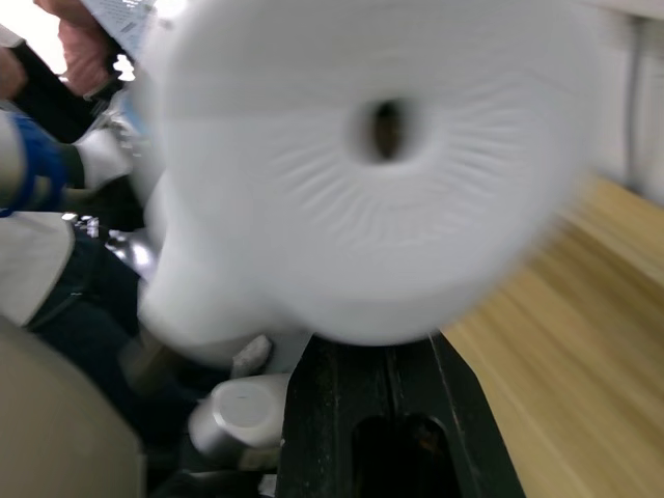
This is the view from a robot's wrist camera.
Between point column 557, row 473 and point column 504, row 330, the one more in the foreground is point column 557, row 473.
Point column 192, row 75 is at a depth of 5 centimeters.
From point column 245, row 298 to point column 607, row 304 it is 35 centimeters.
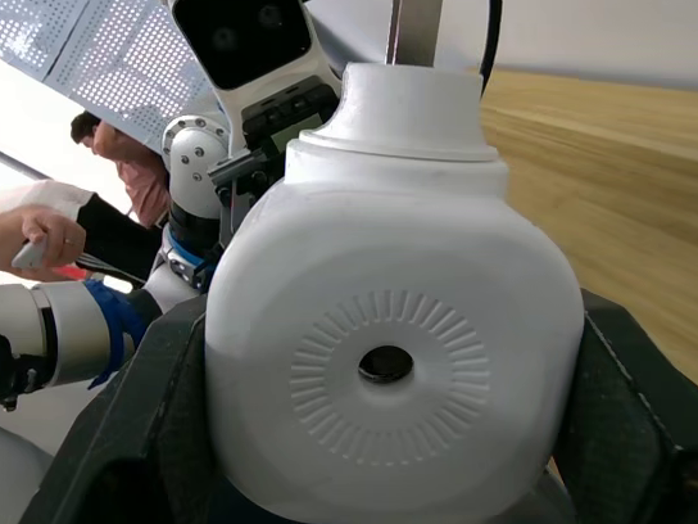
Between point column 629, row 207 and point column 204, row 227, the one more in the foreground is point column 204, row 227.
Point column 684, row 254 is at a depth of 35 centimeters.
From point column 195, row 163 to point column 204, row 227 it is 5 centimeters.
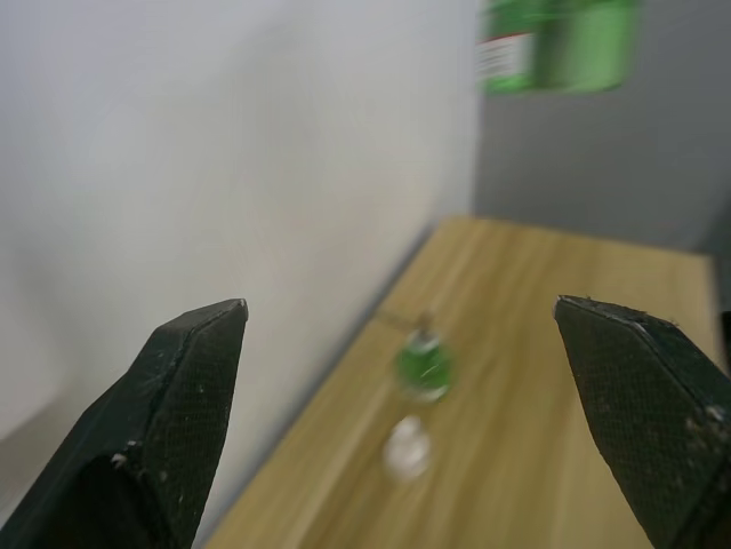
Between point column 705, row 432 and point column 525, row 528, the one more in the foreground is point column 705, row 432.
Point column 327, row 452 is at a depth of 33 centimeters.
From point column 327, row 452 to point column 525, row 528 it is 14 centimeters.
